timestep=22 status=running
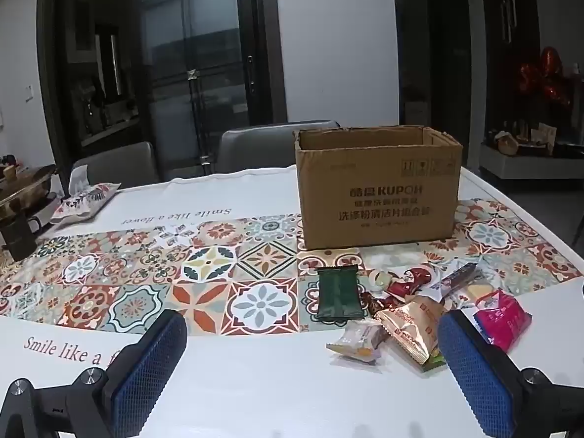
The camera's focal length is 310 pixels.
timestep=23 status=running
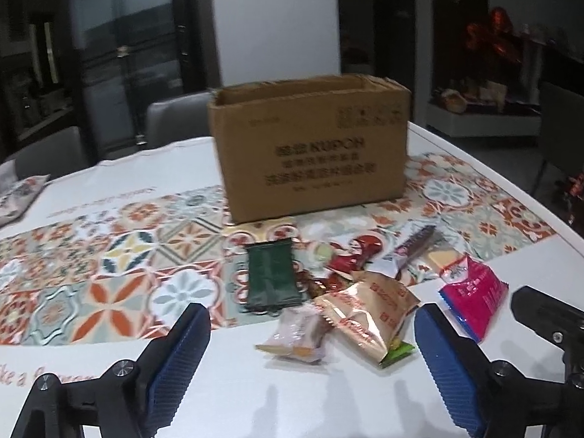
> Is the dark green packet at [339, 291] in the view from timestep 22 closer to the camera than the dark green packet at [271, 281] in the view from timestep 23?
No.
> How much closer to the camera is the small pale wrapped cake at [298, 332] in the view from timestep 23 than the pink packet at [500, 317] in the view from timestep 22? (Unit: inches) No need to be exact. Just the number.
2
